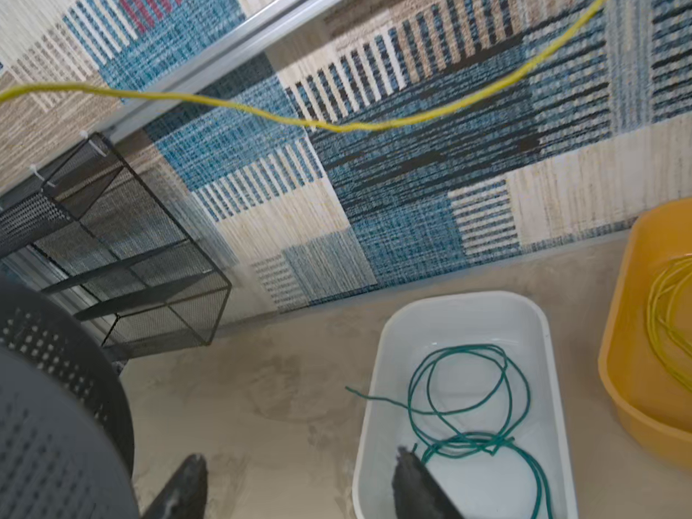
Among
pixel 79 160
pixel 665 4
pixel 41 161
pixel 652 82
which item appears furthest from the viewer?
pixel 41 161

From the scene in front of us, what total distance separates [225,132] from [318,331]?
31.0 cm

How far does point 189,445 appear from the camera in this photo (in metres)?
0.529

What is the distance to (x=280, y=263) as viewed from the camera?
2.081 ft

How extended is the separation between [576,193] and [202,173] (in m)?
0.505

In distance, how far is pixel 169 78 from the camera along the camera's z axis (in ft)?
1.341

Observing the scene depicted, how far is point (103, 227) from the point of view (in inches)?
24.87

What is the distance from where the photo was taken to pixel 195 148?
0.522m

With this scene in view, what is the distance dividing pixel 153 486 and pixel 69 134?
0.502 m

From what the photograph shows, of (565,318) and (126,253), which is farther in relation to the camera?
(126,253)

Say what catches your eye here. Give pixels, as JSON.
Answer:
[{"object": "orange bin", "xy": [637, 398]}]

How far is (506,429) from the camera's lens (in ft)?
1.234

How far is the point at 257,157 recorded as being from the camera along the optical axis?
0.522 meters

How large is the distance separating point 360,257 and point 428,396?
0.792ft

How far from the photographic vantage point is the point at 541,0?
0.393 metres

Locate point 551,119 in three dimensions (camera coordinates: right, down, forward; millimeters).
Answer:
(229, -148, 459)

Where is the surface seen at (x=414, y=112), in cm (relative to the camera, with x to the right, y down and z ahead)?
(7.9, -16.6, 46.9)
